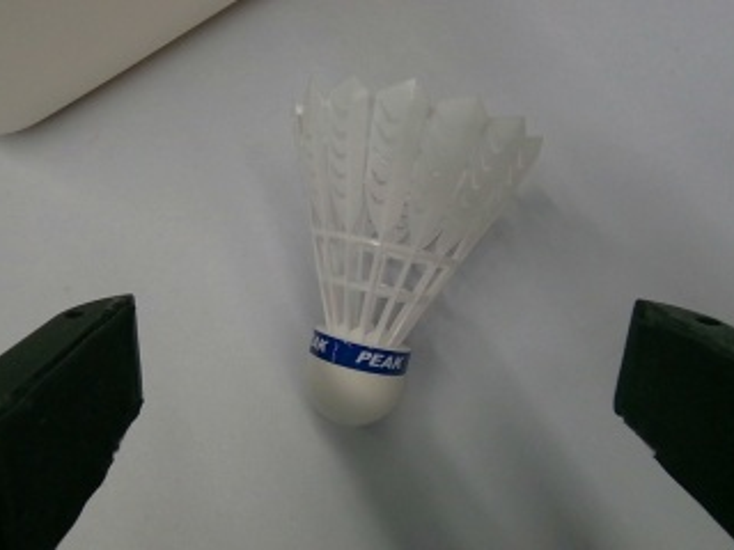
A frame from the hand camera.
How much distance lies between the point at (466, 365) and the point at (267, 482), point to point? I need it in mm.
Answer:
64
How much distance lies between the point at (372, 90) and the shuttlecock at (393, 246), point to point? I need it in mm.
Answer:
83
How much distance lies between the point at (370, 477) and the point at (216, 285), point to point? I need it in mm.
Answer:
74
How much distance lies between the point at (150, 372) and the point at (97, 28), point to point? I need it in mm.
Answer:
114
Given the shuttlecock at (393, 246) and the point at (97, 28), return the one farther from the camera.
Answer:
point at (97, 28)
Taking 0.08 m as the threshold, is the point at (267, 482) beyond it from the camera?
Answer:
Yes
